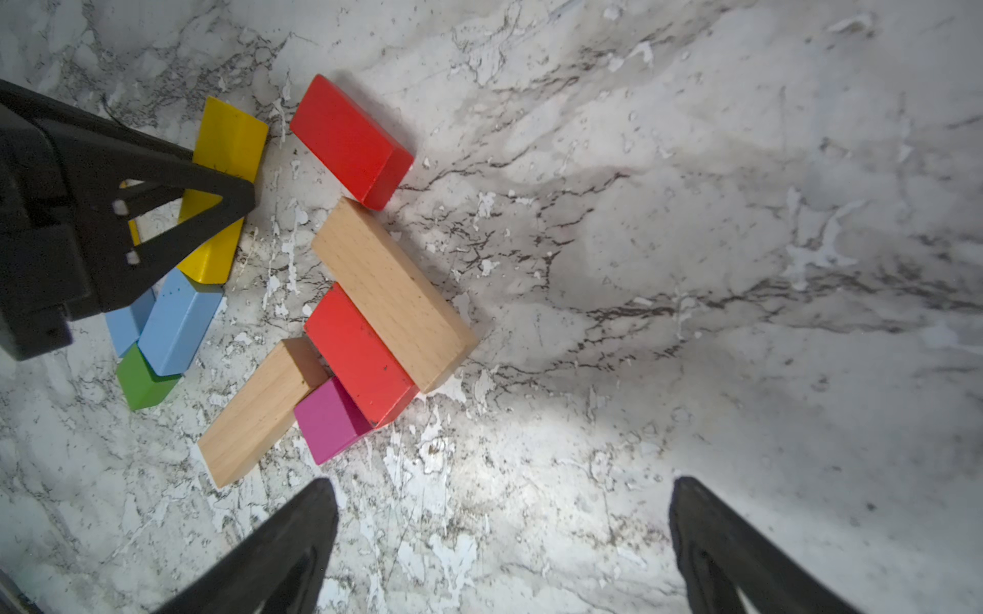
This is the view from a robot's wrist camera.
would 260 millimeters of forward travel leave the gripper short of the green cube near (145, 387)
No

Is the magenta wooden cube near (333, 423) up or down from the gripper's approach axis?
Down

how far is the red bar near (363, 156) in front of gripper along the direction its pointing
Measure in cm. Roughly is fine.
10 centimeters

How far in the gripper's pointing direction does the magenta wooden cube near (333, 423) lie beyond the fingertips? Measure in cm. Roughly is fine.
6 centimeters

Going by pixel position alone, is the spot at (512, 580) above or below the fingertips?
Below

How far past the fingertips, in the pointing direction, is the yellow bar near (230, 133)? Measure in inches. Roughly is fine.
5 inches

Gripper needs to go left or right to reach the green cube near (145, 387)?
Left

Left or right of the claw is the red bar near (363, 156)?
Left

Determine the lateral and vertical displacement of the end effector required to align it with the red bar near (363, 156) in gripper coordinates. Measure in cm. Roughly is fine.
Left: 6 centimeters and up: 7 centimeters

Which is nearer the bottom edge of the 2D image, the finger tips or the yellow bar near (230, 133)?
The finger tips

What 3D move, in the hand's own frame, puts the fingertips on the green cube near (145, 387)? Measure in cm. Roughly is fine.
Left: 22 centimeters, down: 5 centimeters and forward: 11 centimeters

